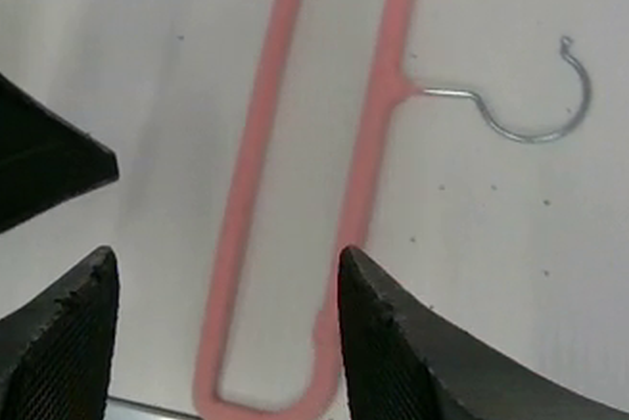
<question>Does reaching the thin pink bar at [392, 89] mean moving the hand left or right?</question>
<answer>right</answer>
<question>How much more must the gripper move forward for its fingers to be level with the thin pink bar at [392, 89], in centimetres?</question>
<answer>18.4 cm</answer>
